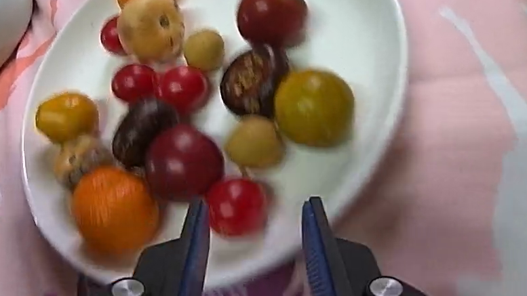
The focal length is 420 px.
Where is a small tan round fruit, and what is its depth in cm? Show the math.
Position in the image: (204, 50)
Edges: (203, 29), (203, 70)
Apparent span = 70 - 29 = 41 px
Physical span ≈ 2.5 cm
Distance from the camera = focal length · physical span / apparent span = 420 · 2.5 / 41 = 25.6 cm
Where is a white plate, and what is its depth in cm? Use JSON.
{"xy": [355, 16], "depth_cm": 23.3}
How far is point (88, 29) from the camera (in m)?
0.307
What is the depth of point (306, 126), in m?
0.185
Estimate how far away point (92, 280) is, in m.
0.225
